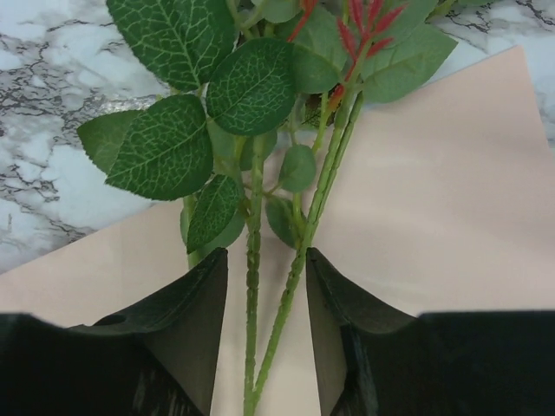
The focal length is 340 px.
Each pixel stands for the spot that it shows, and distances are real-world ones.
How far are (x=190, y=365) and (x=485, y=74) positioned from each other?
17.6 centimetres

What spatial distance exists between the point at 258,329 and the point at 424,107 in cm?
14.3

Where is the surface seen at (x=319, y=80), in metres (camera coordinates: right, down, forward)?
(0.016, -0.052, 0.137)

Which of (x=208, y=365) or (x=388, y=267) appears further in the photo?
(x=388, y=267)

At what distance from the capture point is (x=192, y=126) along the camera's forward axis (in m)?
0.109

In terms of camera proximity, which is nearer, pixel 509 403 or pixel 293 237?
pixel 509 403

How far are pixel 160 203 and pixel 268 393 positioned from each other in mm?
124

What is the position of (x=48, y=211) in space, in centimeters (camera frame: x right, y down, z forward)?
(-12.3, 0.1, 17.9)

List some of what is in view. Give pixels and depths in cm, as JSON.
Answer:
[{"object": "leaves", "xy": [247, 87], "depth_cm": 11.7}]

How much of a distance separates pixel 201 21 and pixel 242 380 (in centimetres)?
17.9

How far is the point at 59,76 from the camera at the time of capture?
166 millimetres

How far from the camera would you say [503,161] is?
0.550 ft

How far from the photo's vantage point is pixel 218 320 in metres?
0.120

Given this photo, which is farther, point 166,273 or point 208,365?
point 166,273

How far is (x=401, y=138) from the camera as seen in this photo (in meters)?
0.166

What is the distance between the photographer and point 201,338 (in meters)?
0.097

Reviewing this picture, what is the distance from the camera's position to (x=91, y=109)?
0.169 m

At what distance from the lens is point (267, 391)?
194 mm
